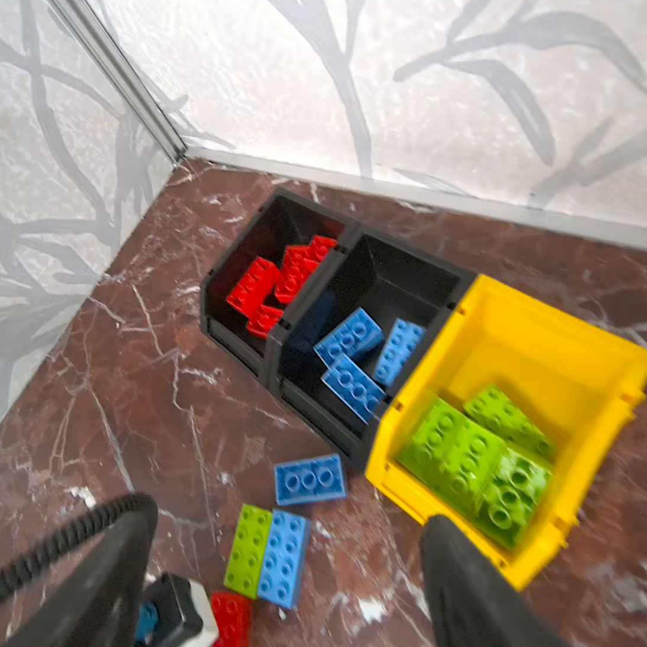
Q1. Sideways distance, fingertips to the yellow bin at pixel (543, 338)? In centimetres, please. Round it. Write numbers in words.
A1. twenty-one centimetres right

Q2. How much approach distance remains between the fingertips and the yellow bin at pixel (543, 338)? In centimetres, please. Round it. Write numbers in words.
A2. twenty-one centimetres

